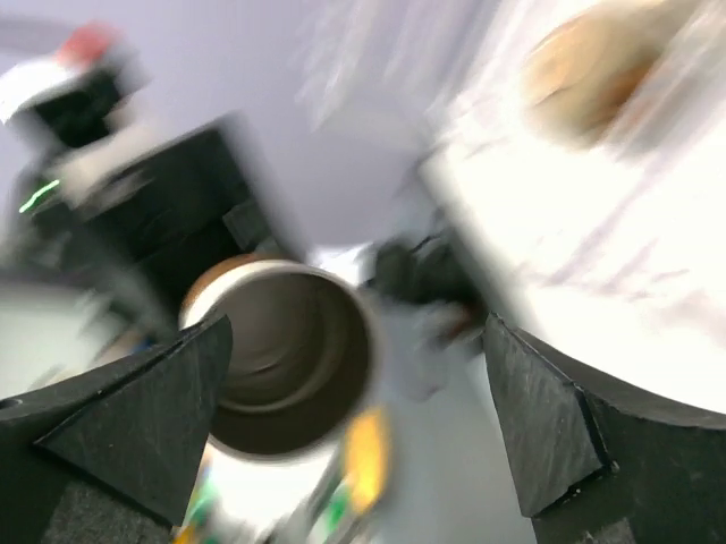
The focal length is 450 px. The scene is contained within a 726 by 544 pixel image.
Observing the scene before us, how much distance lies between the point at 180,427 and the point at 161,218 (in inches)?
6.72

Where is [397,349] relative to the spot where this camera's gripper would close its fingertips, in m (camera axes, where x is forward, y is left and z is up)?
(0.641, -0.051, -0.123)

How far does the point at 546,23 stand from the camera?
0.53 meters

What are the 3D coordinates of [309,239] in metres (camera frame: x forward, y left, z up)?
(0.878, 0.123, 0.059)

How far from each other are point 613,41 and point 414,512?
64.1 cm

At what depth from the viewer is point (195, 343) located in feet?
0.39

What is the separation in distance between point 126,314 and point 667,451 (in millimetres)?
245

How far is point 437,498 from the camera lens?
614 millimetres

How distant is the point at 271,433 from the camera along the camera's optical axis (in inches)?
7.62

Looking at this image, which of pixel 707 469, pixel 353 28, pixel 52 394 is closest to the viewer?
pixel 707 469

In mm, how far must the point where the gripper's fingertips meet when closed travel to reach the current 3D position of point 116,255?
151

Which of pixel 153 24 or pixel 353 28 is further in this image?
pixel 353 28

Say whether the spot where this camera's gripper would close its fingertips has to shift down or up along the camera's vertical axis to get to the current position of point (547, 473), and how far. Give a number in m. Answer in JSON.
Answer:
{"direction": "down", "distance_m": 0.026}

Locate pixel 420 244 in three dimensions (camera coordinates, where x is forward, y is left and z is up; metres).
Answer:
(0.548, -0.059, 0.031)

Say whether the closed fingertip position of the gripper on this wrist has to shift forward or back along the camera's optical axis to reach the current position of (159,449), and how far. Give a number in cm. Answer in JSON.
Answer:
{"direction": "back", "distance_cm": 4.9}

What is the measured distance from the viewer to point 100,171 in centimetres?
24.0

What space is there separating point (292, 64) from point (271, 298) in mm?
559

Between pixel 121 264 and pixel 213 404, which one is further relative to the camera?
pixel 121 264

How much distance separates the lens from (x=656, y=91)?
1.146ft

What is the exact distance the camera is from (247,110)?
0.69 m

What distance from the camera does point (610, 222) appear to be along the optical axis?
416mm

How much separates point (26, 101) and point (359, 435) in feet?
2.33

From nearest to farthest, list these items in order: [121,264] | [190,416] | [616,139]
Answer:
[190,416], [121,264], [616,139]

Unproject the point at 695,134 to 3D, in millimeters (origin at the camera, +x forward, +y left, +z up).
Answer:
(351, -259, 108)

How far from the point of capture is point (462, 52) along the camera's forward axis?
0.70m

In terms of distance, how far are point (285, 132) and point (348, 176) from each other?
0.458 feet
